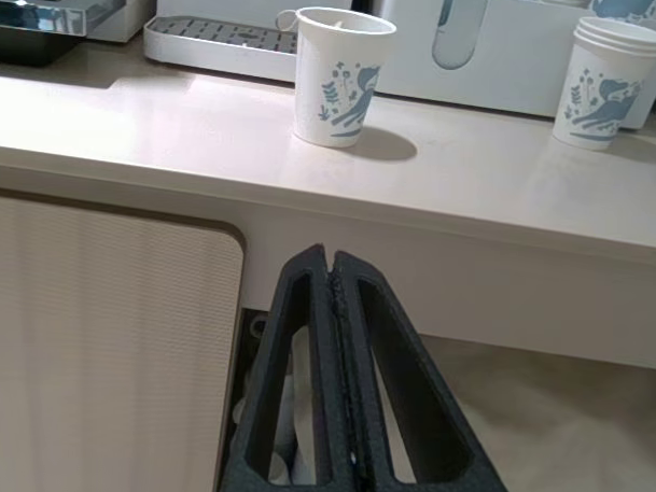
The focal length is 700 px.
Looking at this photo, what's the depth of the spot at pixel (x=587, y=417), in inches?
30.1 inches
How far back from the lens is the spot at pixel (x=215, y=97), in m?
0.607 meters
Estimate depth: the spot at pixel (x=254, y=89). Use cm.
64.2 centimeters
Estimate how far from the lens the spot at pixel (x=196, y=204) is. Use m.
0.482 meters
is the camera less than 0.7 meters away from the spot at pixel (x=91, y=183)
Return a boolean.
True
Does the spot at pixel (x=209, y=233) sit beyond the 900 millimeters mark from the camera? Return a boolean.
False
